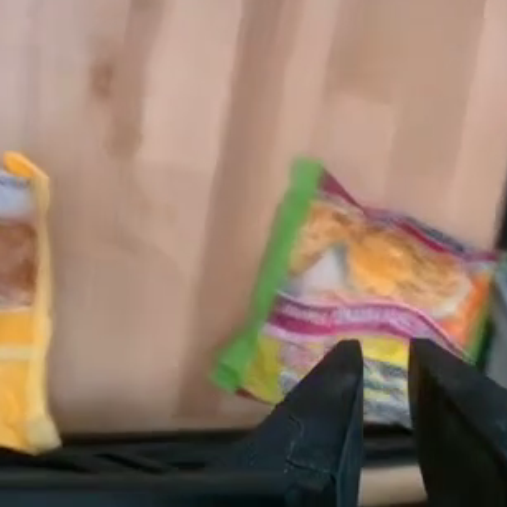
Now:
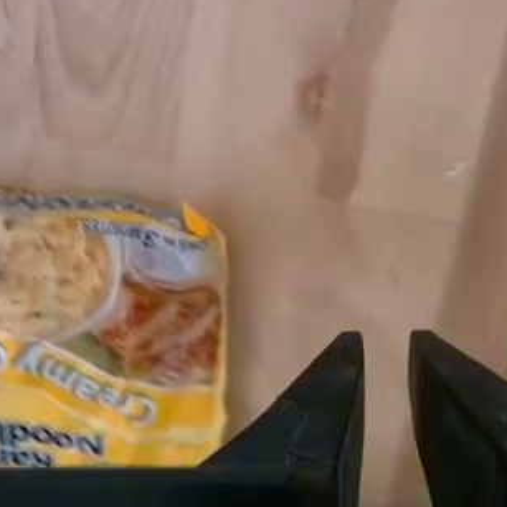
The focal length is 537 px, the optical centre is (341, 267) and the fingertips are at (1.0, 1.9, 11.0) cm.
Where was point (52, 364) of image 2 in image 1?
out of view
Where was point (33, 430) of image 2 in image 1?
out of view
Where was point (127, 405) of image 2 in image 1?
out of view
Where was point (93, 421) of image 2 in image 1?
out of view
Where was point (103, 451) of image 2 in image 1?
out of view
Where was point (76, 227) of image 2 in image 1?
out of view
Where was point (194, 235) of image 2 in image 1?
[19, 176]
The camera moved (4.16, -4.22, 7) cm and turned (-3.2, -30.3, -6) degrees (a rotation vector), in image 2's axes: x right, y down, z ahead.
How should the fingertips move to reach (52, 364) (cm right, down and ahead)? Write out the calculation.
In image 1: out of view, so can't triangulate
Estimated depth ~ 15.7 cm
Right of the camera = (x - centre x) * depth / focal length = (52 - 341) * 15.7 / 537 = -8.4 cm
Down from the camera = (y - centre y) * depth / focal length = (364 - 267) * 15.7 / 537 = 2.8 cm
From the fingertips = (right, down, depth) - fingertips = (-8.4, 2.8, 15.7) - (1.0, 1.9, 11.0) = (-9.4, 0.9, 4.7) cm
Between the fingers? no
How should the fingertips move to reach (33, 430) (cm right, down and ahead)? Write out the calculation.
In image 1: out of view, so can't triangulate
Estimated depth ~ 16.3 cm
Right of the camera = (x - centre x) * depth / focal length = (33 - 341) * 16.3 / 537 = -9.3 cm
Down from the camera = (y - centre y) * depth / focal length = (430 - 267) * 16.3 / 537 = 4.9 cm
From the fingertips = (right, down, depth) - fingertips = (-9.3, 4.9, 16.3) - (1.0, 1.9, 11.0) = (-10.3, 3.0, 5.3) cm
Between the fingers? no
